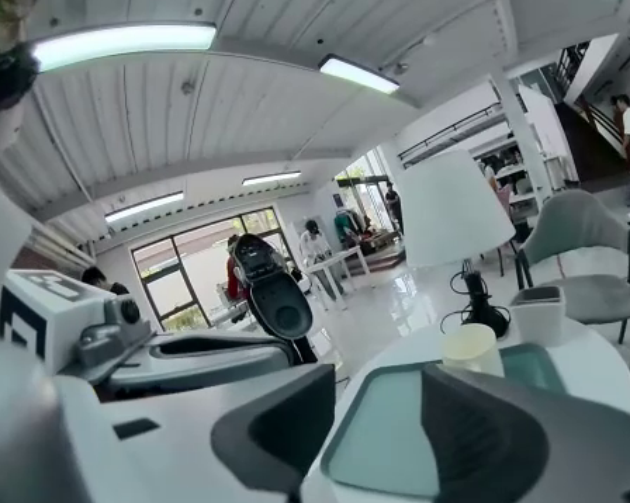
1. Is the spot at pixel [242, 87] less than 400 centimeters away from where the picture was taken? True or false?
true
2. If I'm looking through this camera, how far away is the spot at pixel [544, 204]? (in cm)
Looks like 58.9 centimeters.
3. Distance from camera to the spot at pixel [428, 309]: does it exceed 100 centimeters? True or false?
true
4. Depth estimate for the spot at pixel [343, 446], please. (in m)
0.258 meters, roughly.
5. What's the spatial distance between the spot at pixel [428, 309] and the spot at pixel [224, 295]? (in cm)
Estimated: 188.4 centimeters.
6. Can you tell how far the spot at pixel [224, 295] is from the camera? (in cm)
Approximately 177.7 centimeters.
